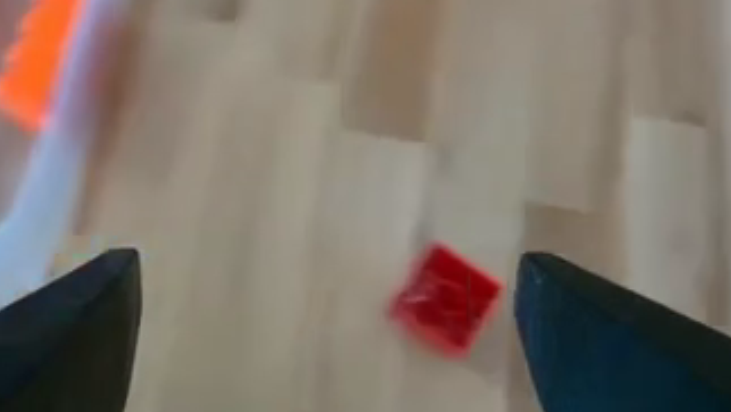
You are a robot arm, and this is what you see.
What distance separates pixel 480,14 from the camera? Estimated at 349 millimeters.
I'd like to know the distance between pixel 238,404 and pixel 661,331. The distance is about 225 millimeters.
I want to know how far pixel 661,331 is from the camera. That's 84 millimeters.
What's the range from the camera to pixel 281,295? Its depth is about 299 millimeters.
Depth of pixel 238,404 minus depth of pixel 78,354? It's 208 millimeters deeper.
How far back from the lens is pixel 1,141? It's 303 millimeters away.
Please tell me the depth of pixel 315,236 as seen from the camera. Roughly 308 millimeters.
